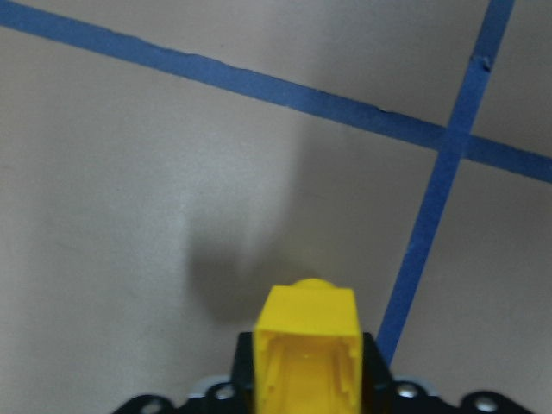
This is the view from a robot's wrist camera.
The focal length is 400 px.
The spot at <433, 344> is how far from the camera?
Approx. 18.2 centimetres

Tell me the distance from the viewpoint to the spot at <378, 267>.
Approx. 17.6 centimetres

Give me the range from the camera to the spot at <126, 50>.
Approx. 15.9 centimetres

In terms of distance to the camera, which is greater: the spot at <327, 316> or the spot at <502, 264>?
The spot at <502, 264>

What is the Euclidean distance between the spot at <378, 267> and the spot at <433, 344>?
Approx. 4.5 centimetres

What's the spatial distance between the spot at <317, 34> and the spot at <126, 50>?
Approx. 7.7 centimetres

Estimate how far from the lens the spot at <498, 68> is.
Approx. 16.4 centimetres

